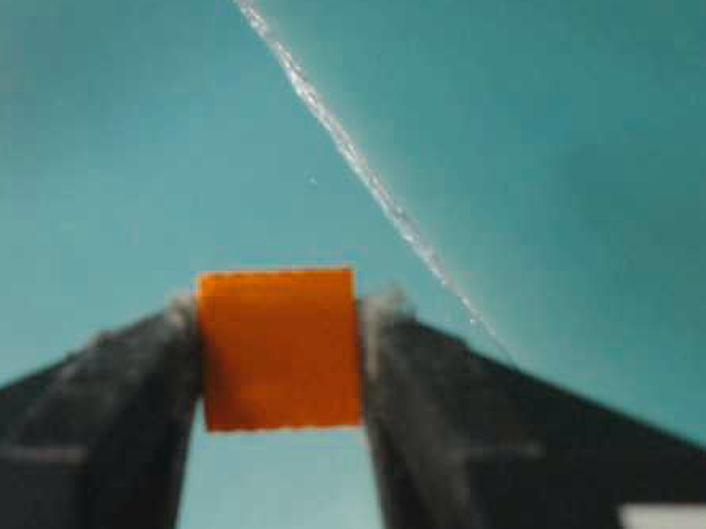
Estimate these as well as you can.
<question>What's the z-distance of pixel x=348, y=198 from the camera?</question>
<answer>Roughly 33.6 centimetres.</answer>
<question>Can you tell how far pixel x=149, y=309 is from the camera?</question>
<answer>Roughly 32.3 centimetres.</answer>
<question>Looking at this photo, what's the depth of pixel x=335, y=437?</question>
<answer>Roughly 33.2 centimetres.</answer>
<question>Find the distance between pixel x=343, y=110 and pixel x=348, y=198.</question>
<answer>Roughly 2.8 centimetres.</answer>
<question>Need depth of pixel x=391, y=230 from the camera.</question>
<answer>Roughly 33.8 centimetres.</answer>
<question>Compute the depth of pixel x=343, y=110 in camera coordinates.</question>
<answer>Roughly 33.6 centimetres.</answer>
